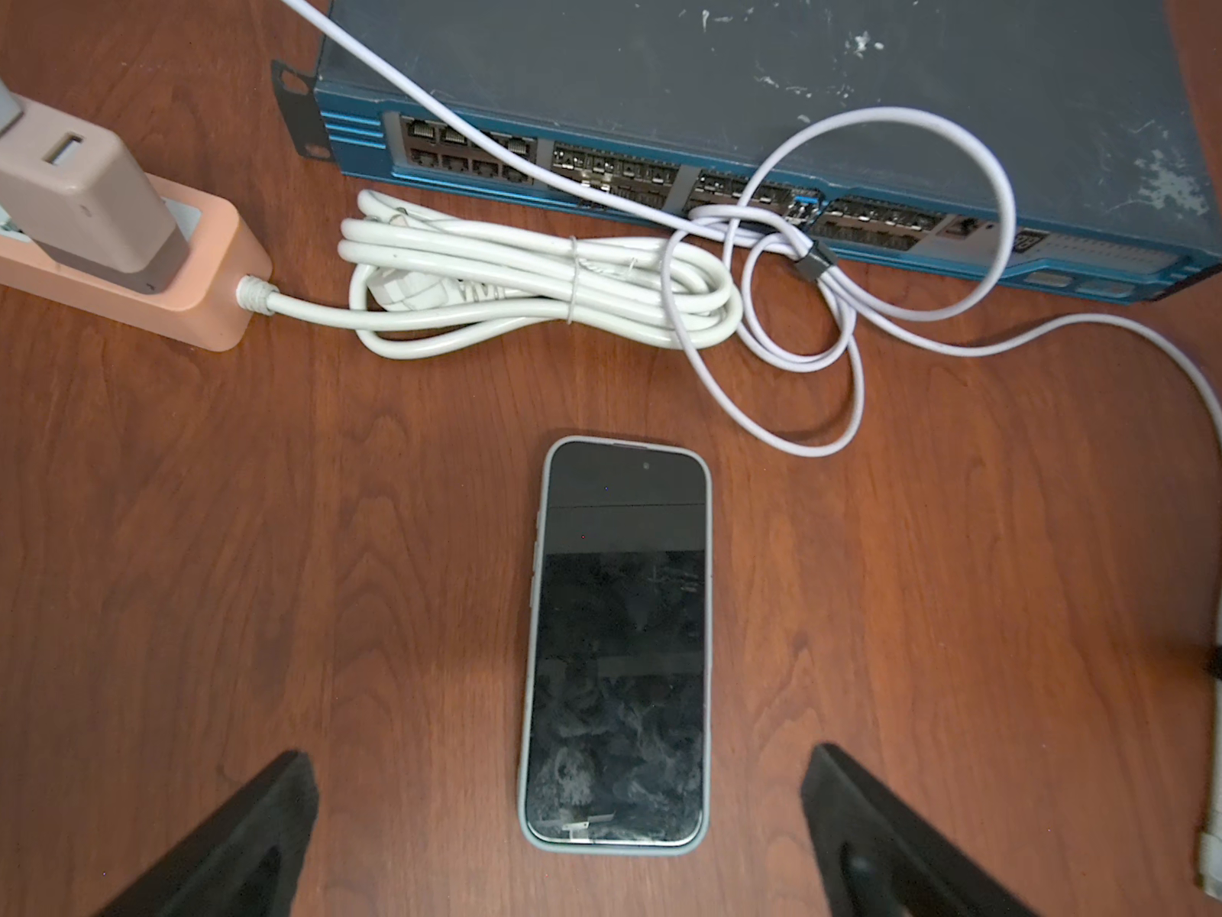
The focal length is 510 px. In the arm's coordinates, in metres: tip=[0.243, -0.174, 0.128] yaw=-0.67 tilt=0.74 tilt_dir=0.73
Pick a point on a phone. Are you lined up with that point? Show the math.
Phone: pixel (617, 652)
Where the gripper would land if lowered vertically: (521, 688)
Gap right in the picture ≈ 0.038 m
Gap up in the picture ≈ 0.012 m
Picture right, in the arm's axes = (cos(yaw), sin(yaw)) = (cos(-0.67), sin(-0.67)) = (0.784, -0.621)
Picture up, in the arm's axes = (-sin(yaw), cos(yaw)) = (0.621, 0.784)
Move = gap right × picture right + gap up × picture up = 0.038 × (0.784, -0.621) + 0.012 × (0.621, 0.784) = (0.037, -0.014) m
Goal = tip + move = (0.243, -0.174) + (0.037, -0.014) = (0.280, -0.188) m
Distance to move = √(0.037² + (-0.014)²) = 0.040 m
Lined up (within 0.02 m)? 0.040 ≥ 0.02, so no
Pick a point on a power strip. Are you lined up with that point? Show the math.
Power strip: pixel (215, 261)
Where the gripper would land if lowered vertically: (521, 688)
Gap right in the picture ≈ -0.123 m
Gap up in the picture ≈ 0.149 m
Picture right, in the arm's axes = (cos(yaw), sin(yaw)) = (cos(-0.67), sin(-0.67)) = (0.784, -0.621)
Picture up, in the arm's axes = (-sin(yaw), cos(yaw)) = (0.621, 0.784)
Move = gap right × picture right + gap up × picture up = -0.123 × (0.784, -0.621) + 0.149 × (0.621, 0.784) = (-0.004, 0.193) m
Goal = tip + move = (0.243, -0.174) + (-0.004, 0.193) = (0.239, 0.019) m
Distance to move = √((-0.004)² + 0.193²) = 0.193 m
Lined up (within 0.02 m)? 0.193 ≥ 0.02, so no
